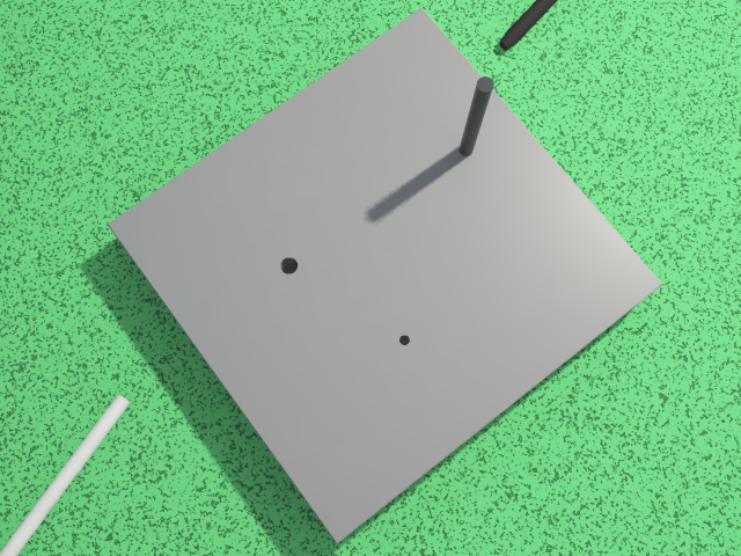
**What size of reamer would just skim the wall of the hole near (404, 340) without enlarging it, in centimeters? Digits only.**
0.5

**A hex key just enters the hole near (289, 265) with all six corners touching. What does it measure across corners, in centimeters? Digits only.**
0.8

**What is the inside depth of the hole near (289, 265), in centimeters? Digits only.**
1.0

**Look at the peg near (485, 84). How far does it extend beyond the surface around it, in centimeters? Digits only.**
6.5

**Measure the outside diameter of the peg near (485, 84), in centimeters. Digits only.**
0.7

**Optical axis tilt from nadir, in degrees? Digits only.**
14

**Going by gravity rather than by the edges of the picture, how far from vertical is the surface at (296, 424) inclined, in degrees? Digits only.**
90

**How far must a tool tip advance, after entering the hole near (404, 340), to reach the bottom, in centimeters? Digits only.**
0.6

